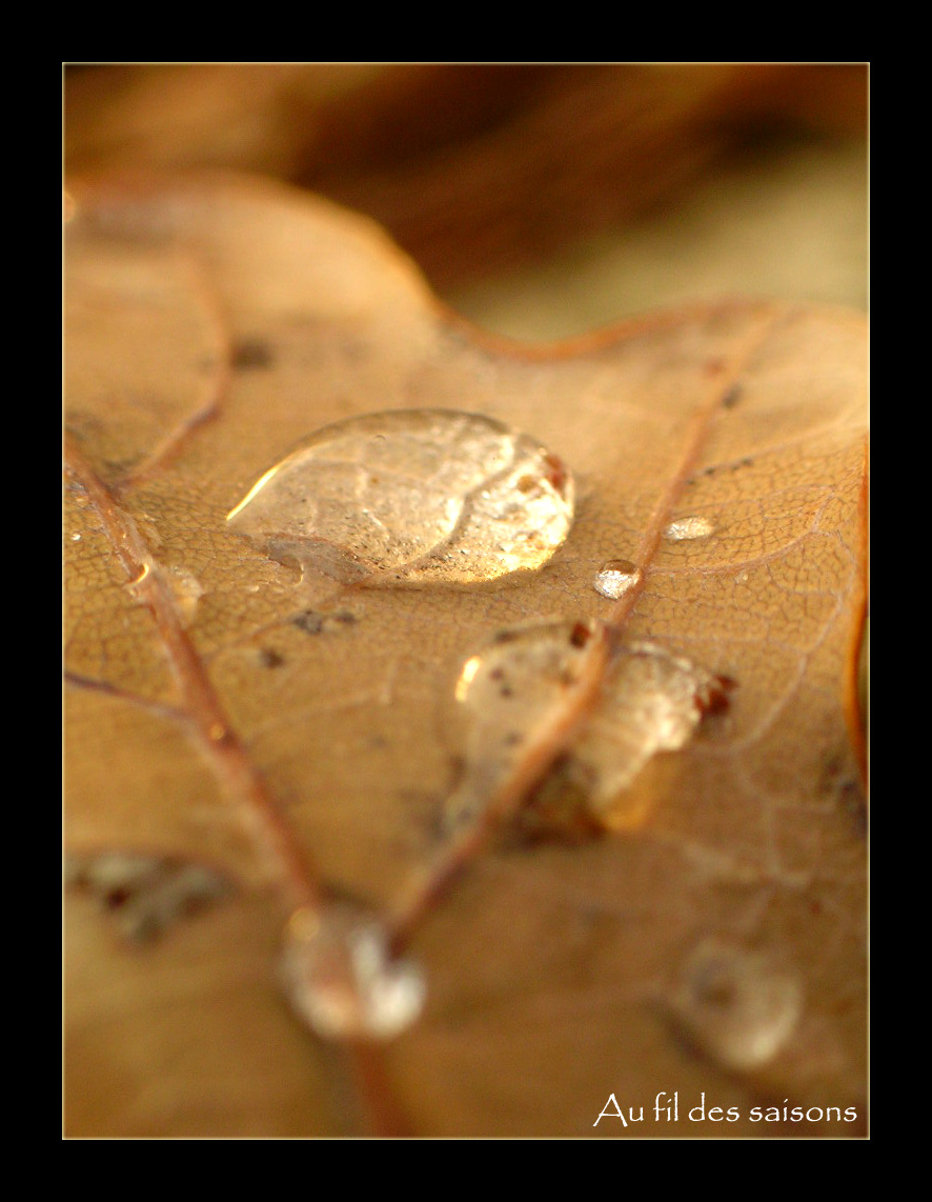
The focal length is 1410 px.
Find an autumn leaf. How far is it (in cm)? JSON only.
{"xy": [382, 710], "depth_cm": 2.8}
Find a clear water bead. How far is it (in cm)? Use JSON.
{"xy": [412, 500], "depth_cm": 3.4}
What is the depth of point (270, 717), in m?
0.03
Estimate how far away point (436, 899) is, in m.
0.03
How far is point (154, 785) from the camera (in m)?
0.03
